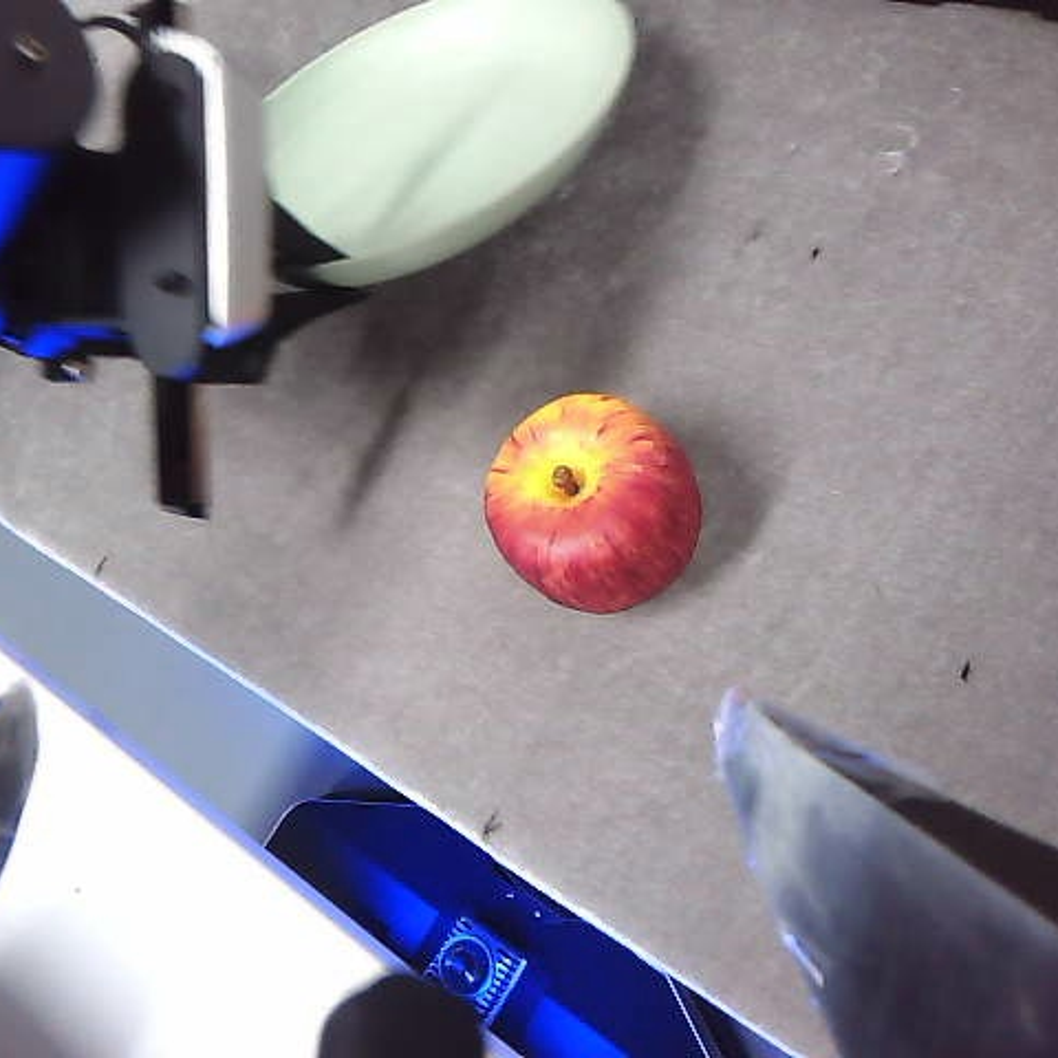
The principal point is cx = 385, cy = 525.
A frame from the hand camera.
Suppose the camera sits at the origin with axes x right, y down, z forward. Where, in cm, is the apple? (6.6, -0.8, 31.3)
